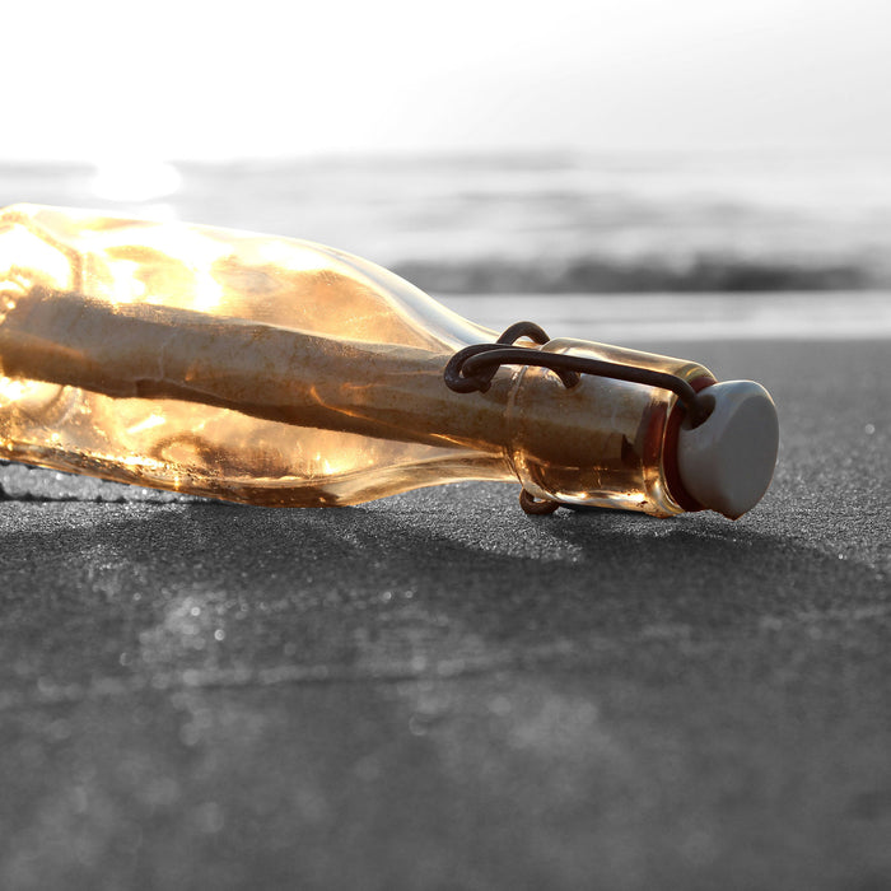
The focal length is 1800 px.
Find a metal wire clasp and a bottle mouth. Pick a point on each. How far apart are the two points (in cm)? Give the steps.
Metal wire clasp: at (565, 368), depth ≈ 34.2 cm
Bottle mouth: at (673, 441), depth ≈ 34.3 cm
Gap in the image plane ≈ 2.5 cm
Depth gap = 34.3 − 34.2 = 0.1 cm
Distance = √(gap in the image plane² + depth gap²) = √(2.5² + 0.1²) = 2.5 cm
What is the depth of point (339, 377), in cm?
37.0
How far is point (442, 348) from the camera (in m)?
0.38
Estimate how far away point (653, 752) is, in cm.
26.6
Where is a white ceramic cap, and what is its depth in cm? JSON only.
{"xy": [731, 448], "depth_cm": 34.1}
